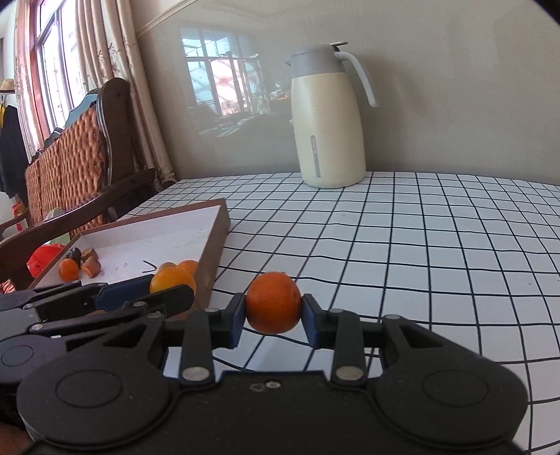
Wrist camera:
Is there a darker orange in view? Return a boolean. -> true
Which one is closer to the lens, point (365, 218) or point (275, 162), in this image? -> point (365, 218)
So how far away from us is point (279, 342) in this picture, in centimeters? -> approx. 20.6 cm
